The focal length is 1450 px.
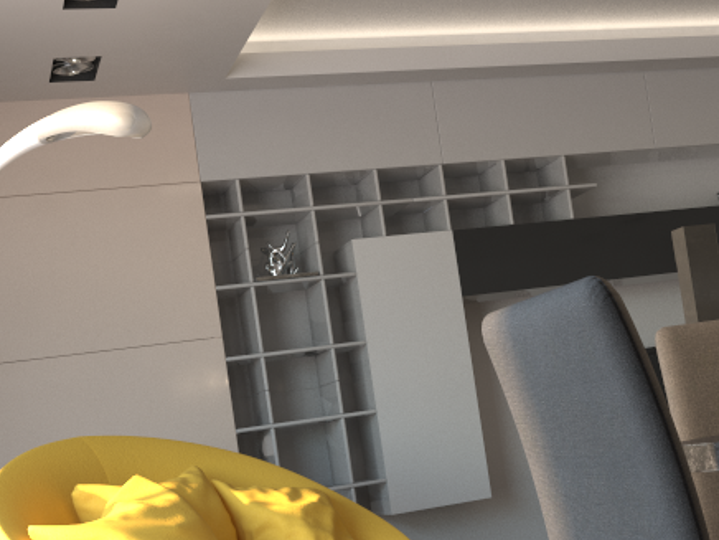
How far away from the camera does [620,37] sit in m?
7.21

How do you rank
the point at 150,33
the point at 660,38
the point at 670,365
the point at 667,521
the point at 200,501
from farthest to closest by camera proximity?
the point at 660,38 > the point at 150,33 > the point at 200,501 > the point at 670,365 > the point at 667,521

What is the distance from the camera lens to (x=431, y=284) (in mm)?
6874

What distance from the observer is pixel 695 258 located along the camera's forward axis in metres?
3.73

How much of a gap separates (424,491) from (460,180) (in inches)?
64.1

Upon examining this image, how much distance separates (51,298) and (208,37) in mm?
1366

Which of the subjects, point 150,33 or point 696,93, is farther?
point 696,93

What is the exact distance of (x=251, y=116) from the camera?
267 inches

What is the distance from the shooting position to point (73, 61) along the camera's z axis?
6.09 m

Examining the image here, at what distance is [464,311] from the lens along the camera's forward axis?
730 centimetres

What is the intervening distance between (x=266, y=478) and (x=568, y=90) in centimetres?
280

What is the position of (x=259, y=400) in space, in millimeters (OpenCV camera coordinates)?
(-446, 598, 6771)

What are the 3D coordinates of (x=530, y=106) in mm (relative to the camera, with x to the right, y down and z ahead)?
(839, -803, 7136)

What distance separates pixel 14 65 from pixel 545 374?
4.75 m

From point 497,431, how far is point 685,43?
2.16 meters

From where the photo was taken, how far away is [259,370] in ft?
22.0

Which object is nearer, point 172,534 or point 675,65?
point 172,534

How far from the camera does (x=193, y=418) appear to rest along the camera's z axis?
652 cm

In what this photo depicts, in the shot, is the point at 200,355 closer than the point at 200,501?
No

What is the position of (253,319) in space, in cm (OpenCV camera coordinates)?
(-47, 23, 670)

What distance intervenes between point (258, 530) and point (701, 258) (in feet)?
6.43

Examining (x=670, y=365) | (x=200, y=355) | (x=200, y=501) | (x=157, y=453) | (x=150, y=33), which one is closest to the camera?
(x=670, y=365)

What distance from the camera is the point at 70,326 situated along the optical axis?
646 cm
